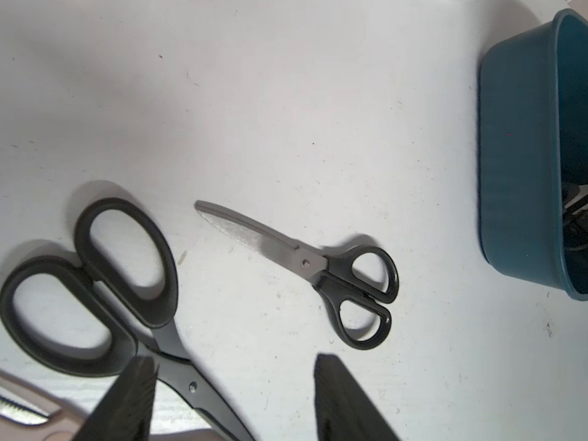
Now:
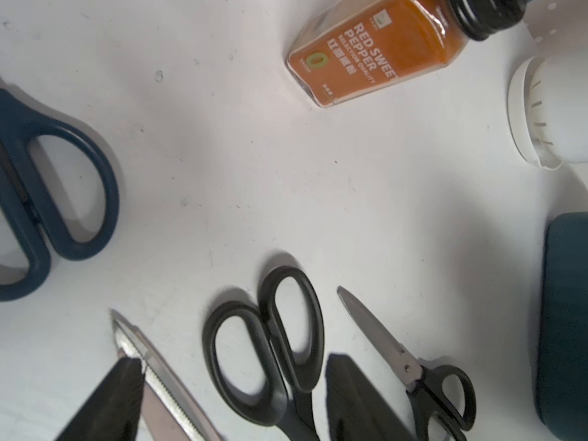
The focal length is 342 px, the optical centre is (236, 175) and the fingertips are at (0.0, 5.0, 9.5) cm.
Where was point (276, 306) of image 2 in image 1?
[97, 248]
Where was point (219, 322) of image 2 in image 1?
[12, 287]
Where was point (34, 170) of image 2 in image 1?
out of view
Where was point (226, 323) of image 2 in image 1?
[26, 285]
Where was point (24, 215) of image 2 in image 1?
out of view
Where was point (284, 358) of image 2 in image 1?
[122, 300]
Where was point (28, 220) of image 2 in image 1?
out of view
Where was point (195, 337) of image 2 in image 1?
out of view
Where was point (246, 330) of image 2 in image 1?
[62, 284]
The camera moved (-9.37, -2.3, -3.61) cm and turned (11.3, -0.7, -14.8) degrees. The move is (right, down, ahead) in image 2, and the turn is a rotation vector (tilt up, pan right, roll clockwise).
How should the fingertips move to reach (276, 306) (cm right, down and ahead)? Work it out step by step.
In image 1: (97, 248)
Lens distortion: small
Corrected for the turn = (97, 248) rotated by (-11.3, 0.7, 14.8) degrees = (71, 281)
Parallax in x = 71 - 276 = -205 px
Pixels from centre = 71 - 236 = -165 px
Depth = (focal length * move right - pixels from centre * move ahead) / parallax = (342 * (-9.37) - (-165) * (-3.61)) / (-205) = (-3204.54 - 595.65) / (-205) = -3800.19 / (-205) = 18.5 cm
Right of the camera ≈ 2.2 cm
Down from the camera ≈ 6.7 cm
Offset = (right, down, depth) - fingertips = (2.2, 6.7, 18.5) - (0.0, 5.0, 9.5) = (2.2, 1.7, 9.0) cm
If I closed now, would that point be between the fingertips? no
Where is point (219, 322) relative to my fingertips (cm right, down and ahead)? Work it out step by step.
In image 1: (12, 287)
Lens distortion: small
Corrected for the turn = (12, 287) rotated by (-11.3, 0.7, 14.8) degrees = (-29, 299)
Parallax in x = -29 - 219 = -248 px
Pixels from centre = -29 - 236 = -265 px
Depth = (focal length * move right - pixels from centre * move ahead) / parallax = (342 * (-9.37) - (-265) * (-3.61)) / (-248) = (-3204.54 - 956.65) / (-248) = -4161.19 / (-248) = 16.8 cm
Right of the camera ≈ -0.8 cm
Down from the camera ≈ 6.7 cm
Offset = (right, down, depth) - fingertips = (-0.8, 6.7, 16.8) - (0.0, 5.0, 9.5) = (-0.8, 1.7, 7.3) cm
If I closed now, would that point be between the fingertips? no
